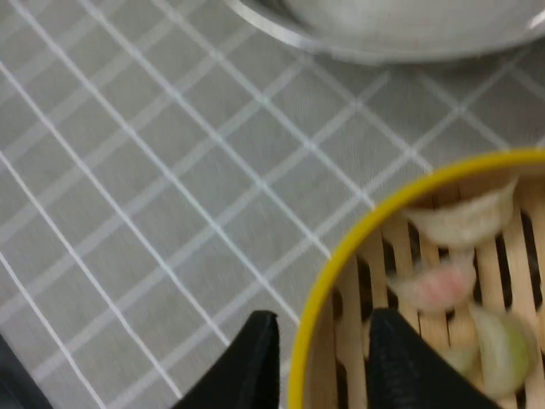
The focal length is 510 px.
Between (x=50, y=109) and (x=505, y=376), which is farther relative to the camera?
(x=50, y=109)

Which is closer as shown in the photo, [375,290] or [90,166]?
[375,290]

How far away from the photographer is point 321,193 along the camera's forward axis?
0.310m

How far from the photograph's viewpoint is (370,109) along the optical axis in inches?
12.42

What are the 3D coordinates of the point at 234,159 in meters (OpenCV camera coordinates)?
(-0.024, -0.029, 0.334)

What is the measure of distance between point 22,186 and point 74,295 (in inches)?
3.66

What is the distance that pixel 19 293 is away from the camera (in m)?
0.350

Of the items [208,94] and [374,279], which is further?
[208,94]

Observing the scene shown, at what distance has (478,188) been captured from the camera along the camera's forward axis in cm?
25.2

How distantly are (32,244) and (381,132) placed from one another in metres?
0.242

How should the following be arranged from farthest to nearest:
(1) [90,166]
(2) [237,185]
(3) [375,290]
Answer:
(1) [90,166] > (2) [237,185] > (3) [375,290]

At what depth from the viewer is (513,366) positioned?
22.5cm

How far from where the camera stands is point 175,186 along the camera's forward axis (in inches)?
13.39

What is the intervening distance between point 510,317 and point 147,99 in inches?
10.63

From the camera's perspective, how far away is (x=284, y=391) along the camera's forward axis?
28.1 centimetres

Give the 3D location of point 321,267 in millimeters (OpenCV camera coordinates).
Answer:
(28, 37, 296)

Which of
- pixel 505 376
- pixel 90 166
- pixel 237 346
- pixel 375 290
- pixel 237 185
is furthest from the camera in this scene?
pixel 90 166

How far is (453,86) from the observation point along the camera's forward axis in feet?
0.980

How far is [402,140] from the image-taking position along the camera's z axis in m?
0.303

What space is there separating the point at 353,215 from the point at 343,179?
24mm

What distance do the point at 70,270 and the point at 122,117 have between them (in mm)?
110

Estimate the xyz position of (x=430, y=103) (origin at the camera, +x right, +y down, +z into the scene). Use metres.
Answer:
(0.093, -0.060, 0.301)

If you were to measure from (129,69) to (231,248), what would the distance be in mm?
159
